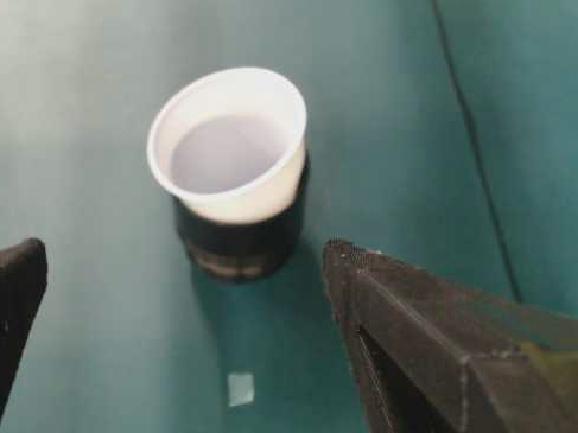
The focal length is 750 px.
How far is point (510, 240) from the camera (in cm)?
41.0
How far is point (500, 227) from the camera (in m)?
0.415
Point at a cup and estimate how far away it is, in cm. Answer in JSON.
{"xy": [226, 139], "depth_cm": 39.5}
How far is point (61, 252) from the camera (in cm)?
41.8
